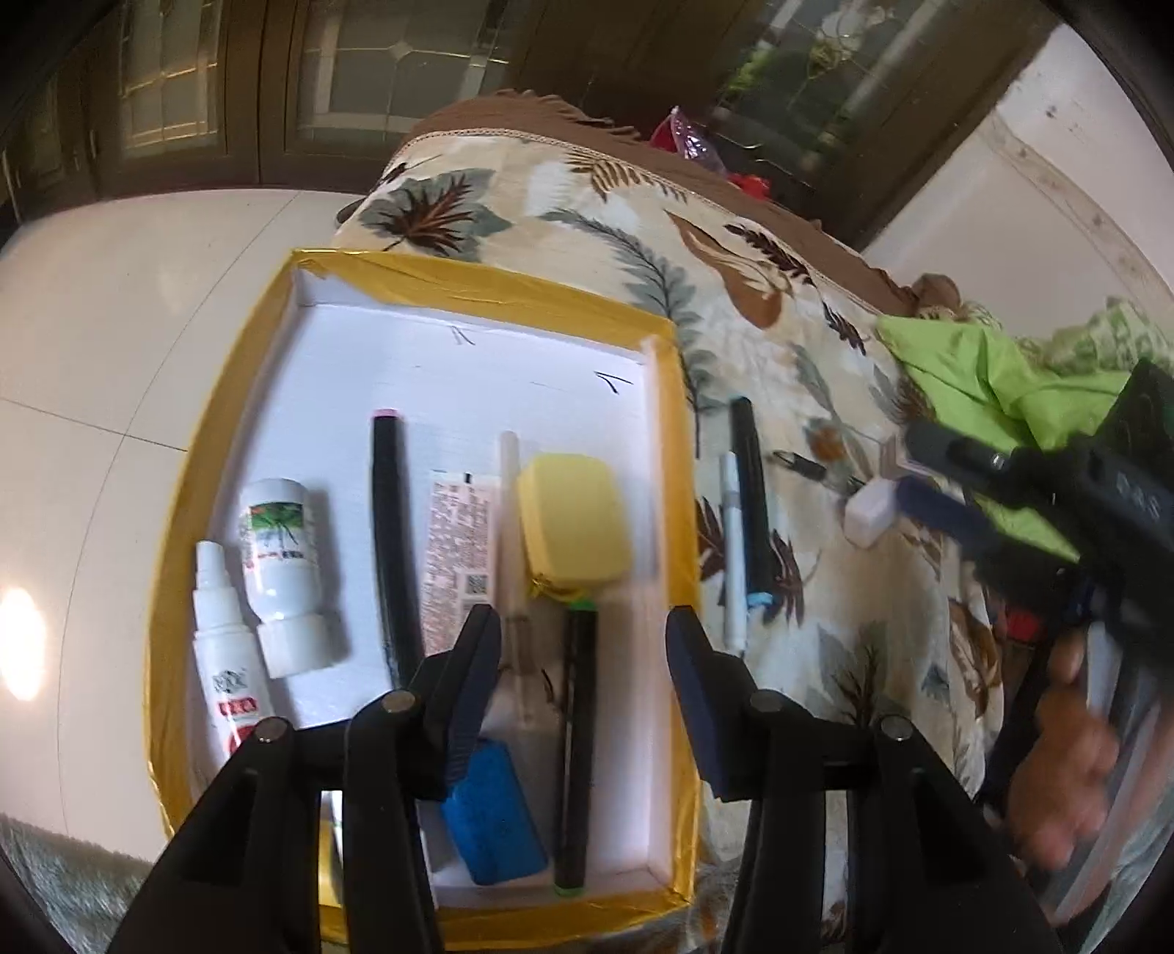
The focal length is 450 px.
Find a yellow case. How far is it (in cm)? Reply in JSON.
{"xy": [569, 494], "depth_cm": 20.5}
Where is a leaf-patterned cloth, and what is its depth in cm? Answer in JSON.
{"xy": [862, 634], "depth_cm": 27.4}
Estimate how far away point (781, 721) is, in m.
0.070
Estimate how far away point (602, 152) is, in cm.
40.5
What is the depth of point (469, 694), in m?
0.088
